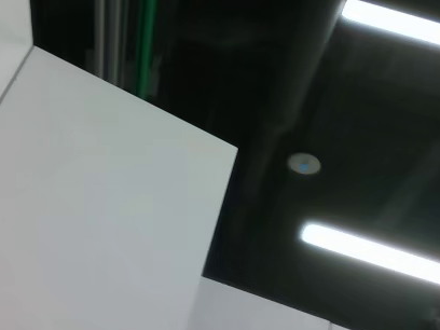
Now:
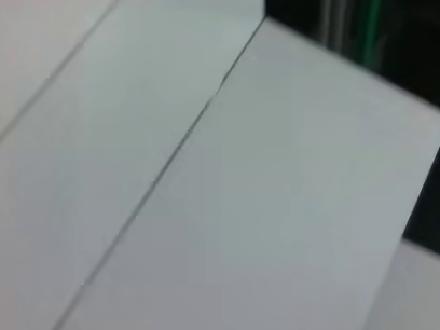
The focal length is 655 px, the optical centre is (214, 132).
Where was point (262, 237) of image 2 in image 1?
[46, 306]
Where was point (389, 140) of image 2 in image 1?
[179, 177]
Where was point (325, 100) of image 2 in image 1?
[108, 138]
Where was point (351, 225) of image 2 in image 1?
[146, 276]
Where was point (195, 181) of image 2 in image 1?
out of view
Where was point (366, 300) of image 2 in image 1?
out of view
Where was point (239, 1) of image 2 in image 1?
[1, 32]
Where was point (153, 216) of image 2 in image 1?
out of view
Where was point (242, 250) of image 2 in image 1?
[22, 326]
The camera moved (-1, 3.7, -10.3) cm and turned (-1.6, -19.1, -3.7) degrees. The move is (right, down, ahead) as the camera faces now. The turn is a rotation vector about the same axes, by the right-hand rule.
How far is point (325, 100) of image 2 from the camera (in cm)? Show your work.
In image 1: (108, 138)
Lens distortion: small
Corrected for the turn = (108, 138) rotated by (1.6, 19.1, 3.7) degrees = (329, 120)
Parallax in y = 120 - 100 = 20 px
Pixels from centre = 120 - 132 = -12 px
Depth = (focal length · move down - pixels from centre · move ahead) / parallax = (655 · 3.7 - (-12) · (-10.3)) / 20 = (2423.5 - 123.6) / 20 = 2299.9 / 20 = 115.0 cm
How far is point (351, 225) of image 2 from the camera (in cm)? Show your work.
In image 1: (146, 276)
Lens distortion: small
Corrected for the turn = (146, 276) rotated by (1.6, 19.1, 3.7) degrees = (358, 262)
Parallax in y = 262 - 225 = 37 px
Pixels from centre = 262 - 132 = 130 px
Depth = (focal length · move down - pixels from centre · move ahead) / parallax = (655 · 3.7 - 130 · (-10.3)) / 37 = (2423.5 - (-1339)) / 37 = 3762.5 / 37 = 101.7 cm
